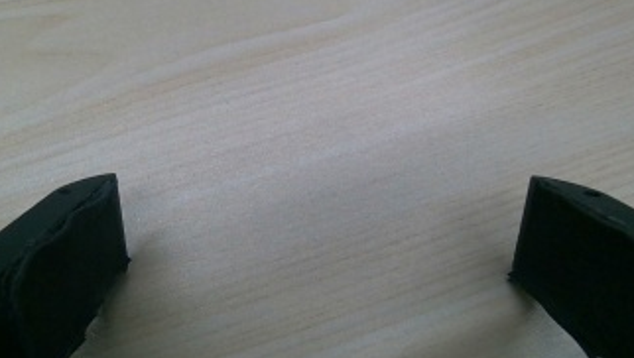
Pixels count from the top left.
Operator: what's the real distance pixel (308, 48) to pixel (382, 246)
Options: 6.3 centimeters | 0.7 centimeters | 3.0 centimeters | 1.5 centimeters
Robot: 6.3 centimeters
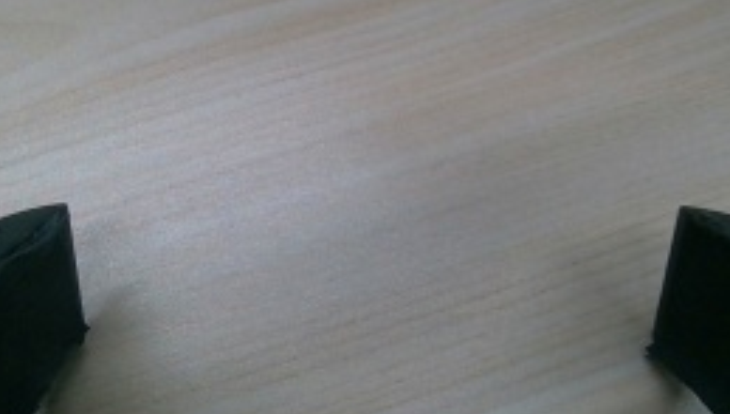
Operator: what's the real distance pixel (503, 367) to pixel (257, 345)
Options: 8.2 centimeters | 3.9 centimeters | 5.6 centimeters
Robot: 3.9 centimeters
